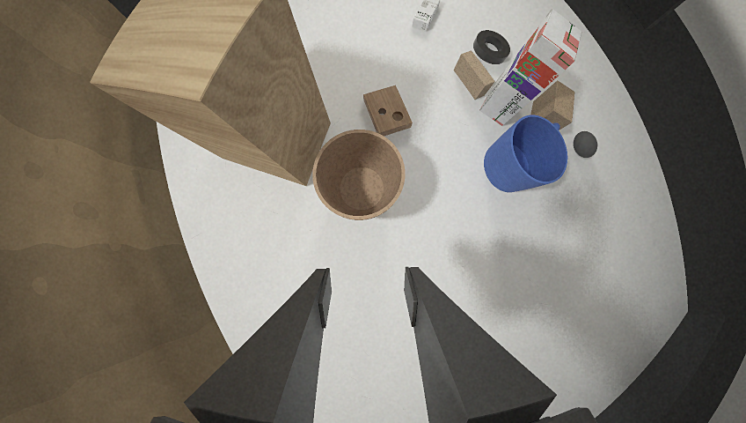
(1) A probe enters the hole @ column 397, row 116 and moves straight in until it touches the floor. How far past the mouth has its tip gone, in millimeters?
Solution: 8 millimeters
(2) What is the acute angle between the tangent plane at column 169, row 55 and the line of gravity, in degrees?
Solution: 90°
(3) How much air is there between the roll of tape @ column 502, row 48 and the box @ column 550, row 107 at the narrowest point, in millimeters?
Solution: 80 millimeters
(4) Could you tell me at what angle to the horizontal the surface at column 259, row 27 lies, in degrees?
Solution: 90°
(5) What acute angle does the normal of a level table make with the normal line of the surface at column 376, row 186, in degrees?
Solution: 0°
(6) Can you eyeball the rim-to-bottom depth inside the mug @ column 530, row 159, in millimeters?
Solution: 86 millimeters
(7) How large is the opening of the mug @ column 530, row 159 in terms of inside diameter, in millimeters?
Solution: 77 millimeters
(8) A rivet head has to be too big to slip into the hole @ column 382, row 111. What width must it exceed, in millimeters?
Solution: 10 millimeters
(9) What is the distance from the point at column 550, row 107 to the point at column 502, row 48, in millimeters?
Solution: 135 millimeters
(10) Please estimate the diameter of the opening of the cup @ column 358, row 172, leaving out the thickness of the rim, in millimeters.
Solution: 83 millimeters
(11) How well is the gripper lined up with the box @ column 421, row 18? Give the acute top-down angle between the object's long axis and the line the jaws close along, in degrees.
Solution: 66°
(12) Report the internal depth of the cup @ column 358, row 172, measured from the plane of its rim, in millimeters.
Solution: 86 millimeters
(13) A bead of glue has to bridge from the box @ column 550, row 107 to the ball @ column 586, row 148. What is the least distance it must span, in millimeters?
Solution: 48 millimeters
